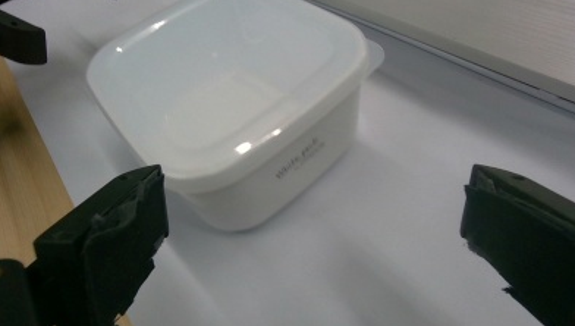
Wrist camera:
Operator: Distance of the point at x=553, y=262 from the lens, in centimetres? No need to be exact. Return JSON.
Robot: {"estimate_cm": 7}
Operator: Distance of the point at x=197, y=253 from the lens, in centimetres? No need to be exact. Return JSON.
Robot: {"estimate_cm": 17}
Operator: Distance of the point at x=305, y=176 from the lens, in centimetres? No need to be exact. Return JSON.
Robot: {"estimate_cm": 17}
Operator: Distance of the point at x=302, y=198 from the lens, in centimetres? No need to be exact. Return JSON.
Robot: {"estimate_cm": 18}
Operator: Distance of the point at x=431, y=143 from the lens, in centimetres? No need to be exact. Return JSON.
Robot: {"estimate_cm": 18}
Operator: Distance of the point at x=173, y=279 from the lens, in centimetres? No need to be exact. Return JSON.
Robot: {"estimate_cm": 16}
